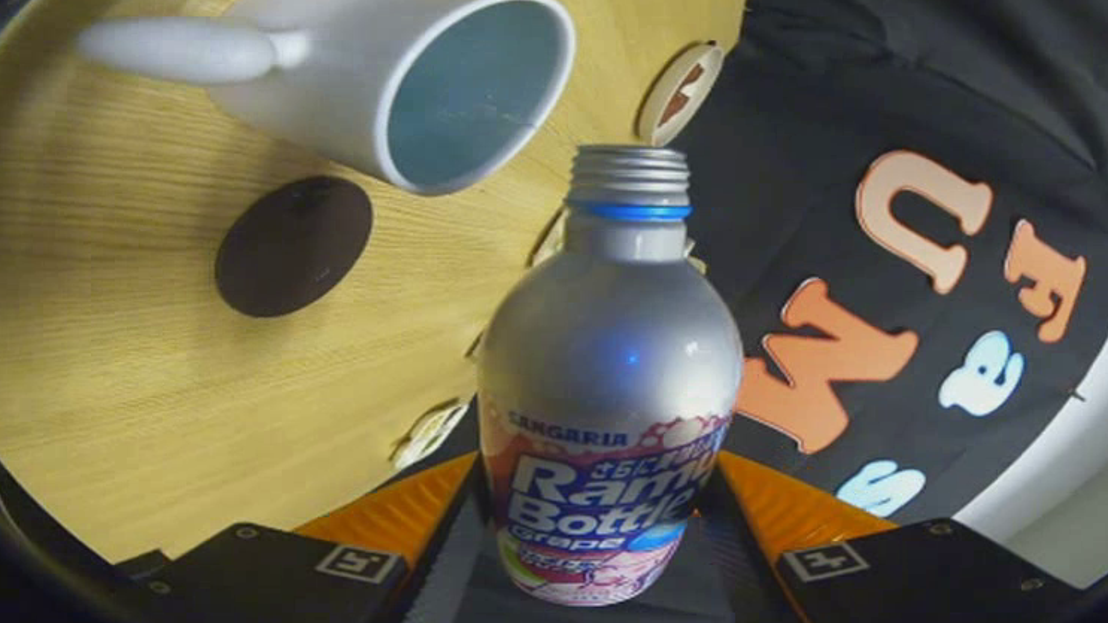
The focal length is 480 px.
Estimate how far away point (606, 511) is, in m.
0.109
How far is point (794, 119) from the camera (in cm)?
76.5
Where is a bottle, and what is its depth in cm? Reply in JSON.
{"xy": [610, 339], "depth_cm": 9.8}
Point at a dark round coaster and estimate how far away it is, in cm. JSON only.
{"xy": [300, 234], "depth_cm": 21.6}
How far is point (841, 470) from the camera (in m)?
0.750
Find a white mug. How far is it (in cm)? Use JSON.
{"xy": [385, 63], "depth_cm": 9.7}
